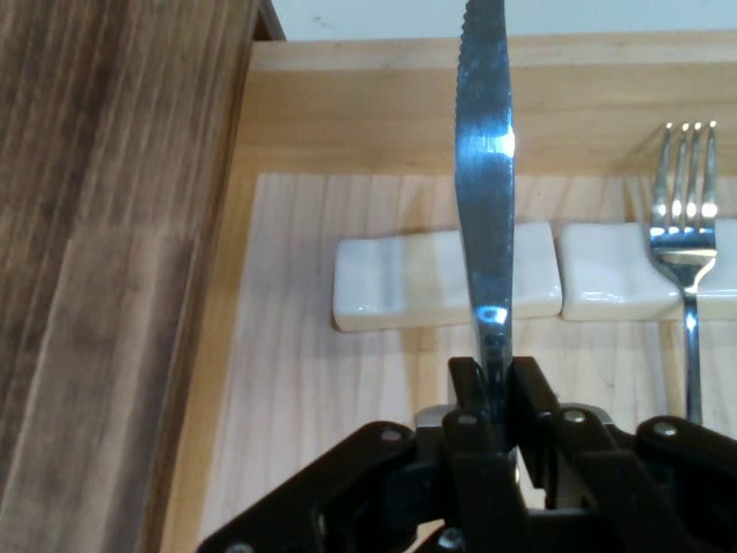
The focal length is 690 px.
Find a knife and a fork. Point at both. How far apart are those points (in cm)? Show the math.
Knife: at (485, 133), depth ≈ 15.7 cm
Fork: at (682, 227), depth ≈ 30.5 cm
Gap in the image plane ≈ 11.0 cm
Depth gap = 30.5 - 15.7 = 14.8 cm
Total distance = √(gap in the image plane² + depth gap²) = √(11.0² + 14.8²) = 18.4 cm
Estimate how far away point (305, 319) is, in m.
0.347
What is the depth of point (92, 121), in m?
0.275
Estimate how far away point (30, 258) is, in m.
0.255
